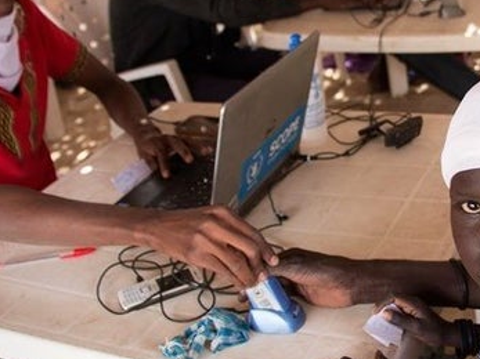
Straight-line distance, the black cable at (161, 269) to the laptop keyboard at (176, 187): 0.25 m.
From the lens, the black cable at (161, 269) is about 1.69 m away.
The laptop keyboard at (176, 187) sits 1.91 m from the camera.
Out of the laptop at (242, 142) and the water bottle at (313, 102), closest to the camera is the laptop.
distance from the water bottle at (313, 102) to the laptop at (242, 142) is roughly 0.37 m
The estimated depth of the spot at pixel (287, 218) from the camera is 1.78 m.
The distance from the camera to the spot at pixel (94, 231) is 1.63 m.
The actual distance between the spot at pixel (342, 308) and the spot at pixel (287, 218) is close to 0.27 m.
